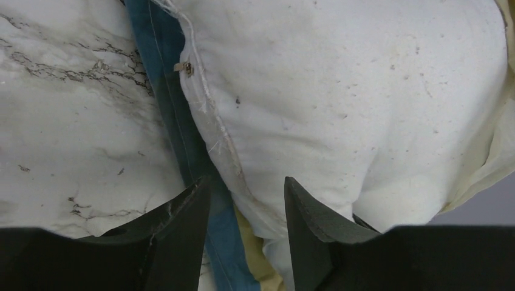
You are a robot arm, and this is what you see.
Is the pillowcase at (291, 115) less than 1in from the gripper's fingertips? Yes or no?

no

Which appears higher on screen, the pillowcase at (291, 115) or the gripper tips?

the pillowcase at (291, 115)

